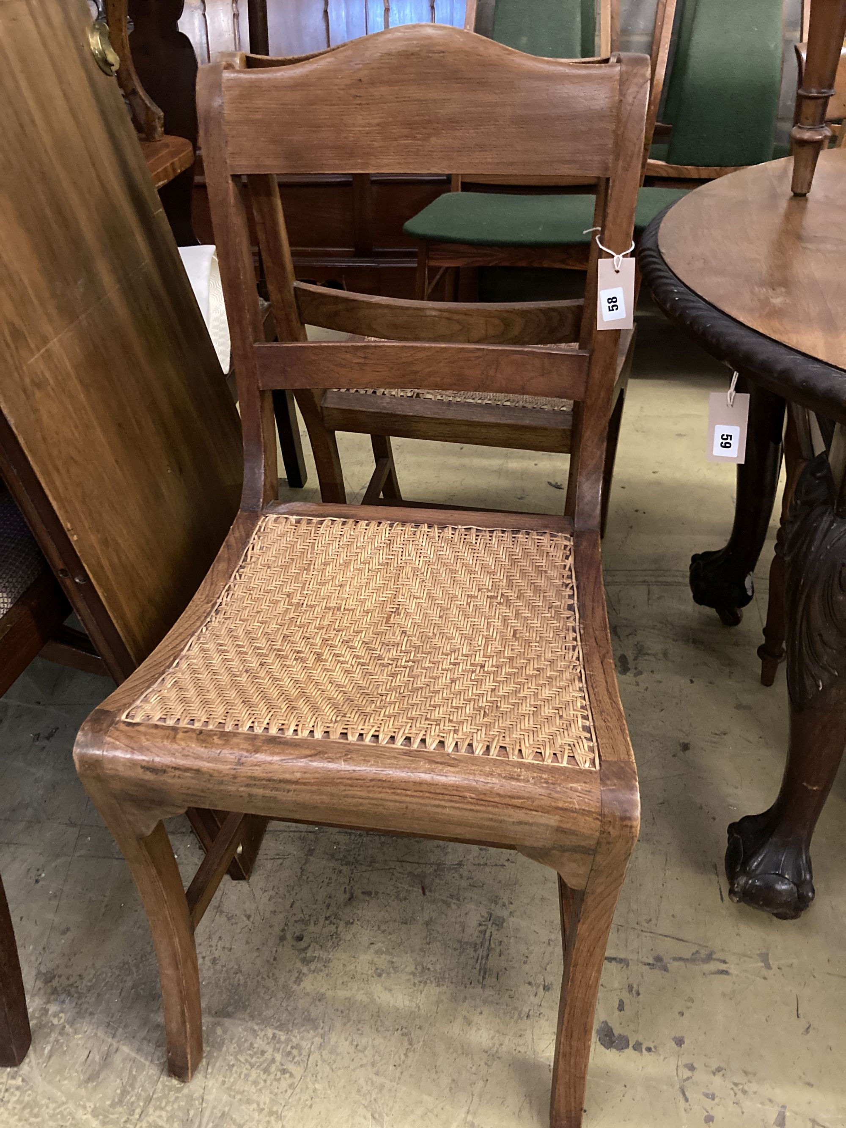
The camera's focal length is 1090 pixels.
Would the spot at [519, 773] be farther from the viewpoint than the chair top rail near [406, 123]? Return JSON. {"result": false}
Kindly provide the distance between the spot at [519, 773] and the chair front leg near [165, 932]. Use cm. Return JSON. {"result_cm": 39.8}
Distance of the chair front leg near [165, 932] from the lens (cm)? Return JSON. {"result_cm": 102.6}
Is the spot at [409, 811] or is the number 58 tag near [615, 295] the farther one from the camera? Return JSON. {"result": "number 58 tag near [615, 295]"}
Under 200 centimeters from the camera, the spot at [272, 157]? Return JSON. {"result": true}
